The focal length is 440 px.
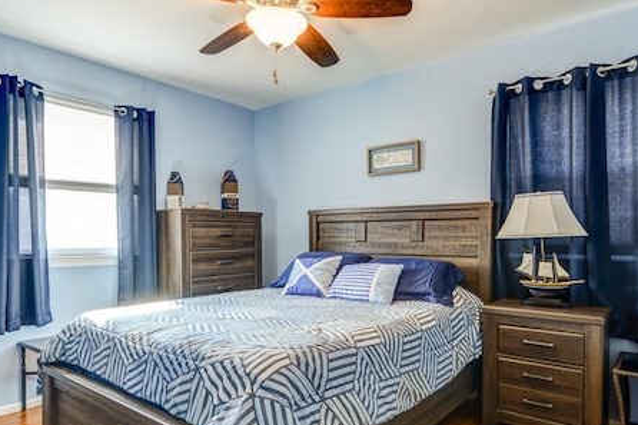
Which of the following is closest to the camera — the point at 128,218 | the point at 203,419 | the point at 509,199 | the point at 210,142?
the point at 203,419

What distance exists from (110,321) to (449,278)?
2.06 meters

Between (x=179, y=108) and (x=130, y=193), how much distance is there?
992 mm

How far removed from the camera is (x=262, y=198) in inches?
186

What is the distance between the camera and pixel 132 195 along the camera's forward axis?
3621 millimetres

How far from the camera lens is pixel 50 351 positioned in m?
2.27

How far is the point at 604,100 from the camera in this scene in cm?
270

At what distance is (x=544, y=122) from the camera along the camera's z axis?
2.91 metres

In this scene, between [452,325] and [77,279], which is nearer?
[452,325]

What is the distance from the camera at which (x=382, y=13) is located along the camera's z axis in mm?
2183

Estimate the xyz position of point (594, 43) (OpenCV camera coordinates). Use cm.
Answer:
(173, -105, 285)

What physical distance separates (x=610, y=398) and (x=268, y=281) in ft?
10.2

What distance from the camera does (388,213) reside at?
11.9 feet

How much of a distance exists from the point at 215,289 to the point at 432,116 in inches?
91.1

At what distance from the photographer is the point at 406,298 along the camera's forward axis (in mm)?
2879

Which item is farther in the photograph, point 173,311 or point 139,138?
point 139,138

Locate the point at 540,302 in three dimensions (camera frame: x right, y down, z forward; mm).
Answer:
(1337, 550, 2614)

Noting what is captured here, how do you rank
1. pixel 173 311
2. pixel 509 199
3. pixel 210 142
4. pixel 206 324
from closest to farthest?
pixel 206 324
pixel 173 311
pixel 509 199
pixel 210 142

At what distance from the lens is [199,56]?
3.45 meters

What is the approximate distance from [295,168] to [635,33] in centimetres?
282

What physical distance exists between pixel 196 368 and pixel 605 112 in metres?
2.70

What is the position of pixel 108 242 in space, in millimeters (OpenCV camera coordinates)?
(-1701, 252, 3566)

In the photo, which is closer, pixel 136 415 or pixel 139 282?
pixel 136 415
